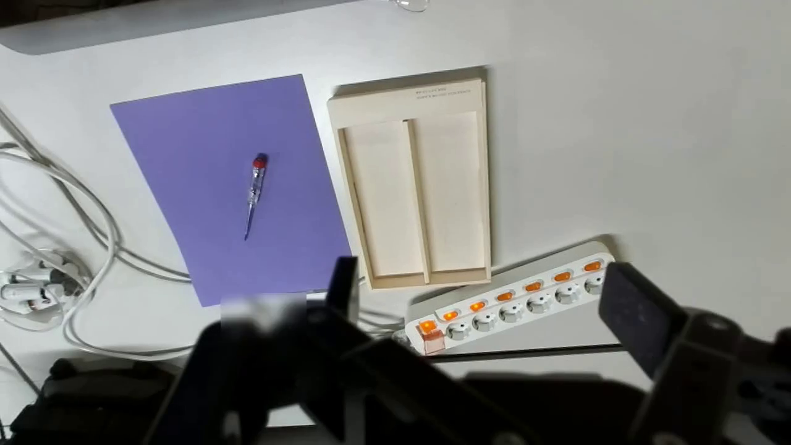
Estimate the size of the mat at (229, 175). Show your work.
Physical size ≈ 31.9 cm
Edge pixels: (205, 88), (261, 292)
Size in pixels = √((261 - 205)² + (292 - 88)²) = 212 px
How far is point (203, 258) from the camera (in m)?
0.698
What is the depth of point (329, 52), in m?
0.532
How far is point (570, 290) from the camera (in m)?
0.644
